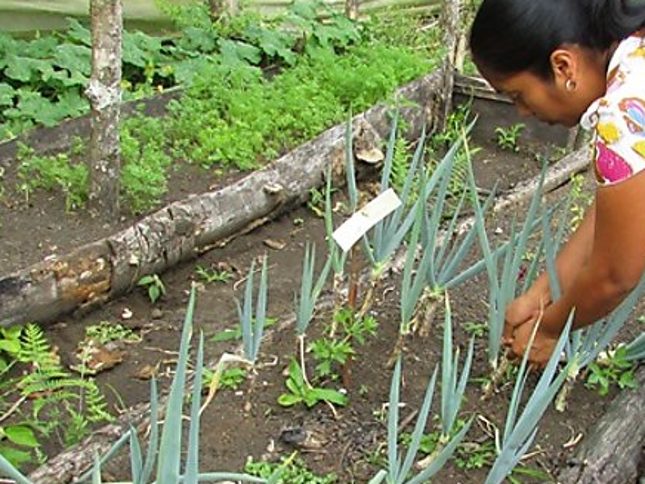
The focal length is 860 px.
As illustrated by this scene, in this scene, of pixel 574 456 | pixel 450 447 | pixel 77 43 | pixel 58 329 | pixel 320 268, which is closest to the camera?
pixel 450 447

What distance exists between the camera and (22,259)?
2.68 meters

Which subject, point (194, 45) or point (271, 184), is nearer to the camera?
point (271, 184)

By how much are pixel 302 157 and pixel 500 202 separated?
0.81 m

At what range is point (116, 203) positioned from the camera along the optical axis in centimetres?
296

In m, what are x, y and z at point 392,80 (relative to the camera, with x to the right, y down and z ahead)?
(0.33, -0.76, 4.04)

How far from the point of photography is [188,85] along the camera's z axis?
383 cm

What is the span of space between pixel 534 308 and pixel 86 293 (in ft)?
4.68

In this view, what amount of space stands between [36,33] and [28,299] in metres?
2.09

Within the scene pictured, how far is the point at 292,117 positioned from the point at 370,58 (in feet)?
3.04

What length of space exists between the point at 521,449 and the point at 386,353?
2.50 ft

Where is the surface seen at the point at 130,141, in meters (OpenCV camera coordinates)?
(-0.71, -0.38, 3.23)

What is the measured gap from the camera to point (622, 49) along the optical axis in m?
1.42

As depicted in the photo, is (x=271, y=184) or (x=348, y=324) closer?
(x=348, y=324)

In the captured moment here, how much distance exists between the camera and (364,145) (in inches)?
142

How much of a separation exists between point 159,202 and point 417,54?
2.02m

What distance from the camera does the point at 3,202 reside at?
2.97m

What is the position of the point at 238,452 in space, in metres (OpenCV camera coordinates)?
(-0.19, 0.47, 1.90)

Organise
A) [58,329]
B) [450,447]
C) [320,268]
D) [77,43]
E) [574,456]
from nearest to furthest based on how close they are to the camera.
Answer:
[450,447] < [574,456] < [58,329] < [320,268] < [77,43]

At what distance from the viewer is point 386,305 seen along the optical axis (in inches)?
99.4

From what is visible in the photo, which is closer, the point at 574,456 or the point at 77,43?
the point at 574,456

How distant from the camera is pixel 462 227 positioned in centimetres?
300

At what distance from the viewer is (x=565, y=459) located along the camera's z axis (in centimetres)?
198
